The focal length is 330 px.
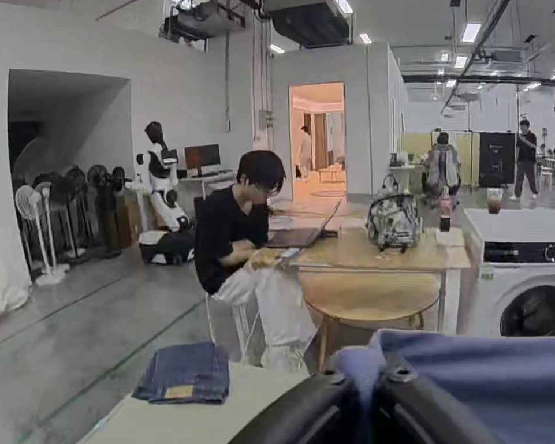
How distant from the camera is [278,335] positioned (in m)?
1.46

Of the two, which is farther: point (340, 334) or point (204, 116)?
point (204, 116)

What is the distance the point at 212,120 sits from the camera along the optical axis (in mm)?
5949

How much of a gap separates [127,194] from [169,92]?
179.3 centimetres

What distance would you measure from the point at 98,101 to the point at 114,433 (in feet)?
17.21

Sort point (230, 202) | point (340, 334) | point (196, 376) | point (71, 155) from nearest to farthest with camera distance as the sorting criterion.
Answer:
point (196, 376)
point (230, 202)
point (340, 334)
point (71, 155)

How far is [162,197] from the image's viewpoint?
3608mm

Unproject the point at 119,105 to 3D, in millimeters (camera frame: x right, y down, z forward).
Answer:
(-2438, -1660, 4455)

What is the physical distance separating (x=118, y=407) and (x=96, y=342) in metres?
1.77

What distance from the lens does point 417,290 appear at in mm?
1580

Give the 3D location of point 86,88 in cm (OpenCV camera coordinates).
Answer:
(-299.7, -191.8, 429.8)

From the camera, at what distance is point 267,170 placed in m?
1.51

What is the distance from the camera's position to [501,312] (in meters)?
1.10

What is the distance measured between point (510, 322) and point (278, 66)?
6322 mm

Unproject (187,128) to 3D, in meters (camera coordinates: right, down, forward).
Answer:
(-1.585, -1.553, 5.424)

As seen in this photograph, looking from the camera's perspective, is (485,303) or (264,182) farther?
(264,182)

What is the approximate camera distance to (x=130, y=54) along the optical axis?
4.25 m

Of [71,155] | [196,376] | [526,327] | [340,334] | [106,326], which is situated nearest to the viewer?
[196,376]

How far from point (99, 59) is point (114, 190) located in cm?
178.1

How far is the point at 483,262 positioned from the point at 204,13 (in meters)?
5.31

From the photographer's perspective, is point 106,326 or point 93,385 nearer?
point 93,385

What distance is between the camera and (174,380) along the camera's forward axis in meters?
0.86

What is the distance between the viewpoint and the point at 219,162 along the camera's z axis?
600.1cm
